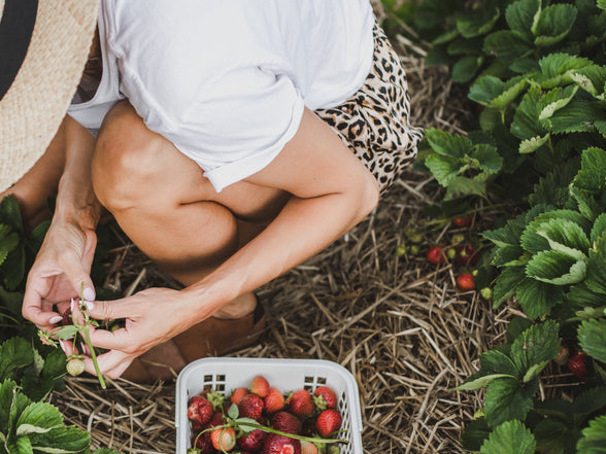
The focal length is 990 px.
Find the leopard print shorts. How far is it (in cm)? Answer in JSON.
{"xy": [379, 116], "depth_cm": 133.3}
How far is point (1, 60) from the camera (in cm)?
105.4
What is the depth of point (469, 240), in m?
1.574
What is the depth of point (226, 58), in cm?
106.7
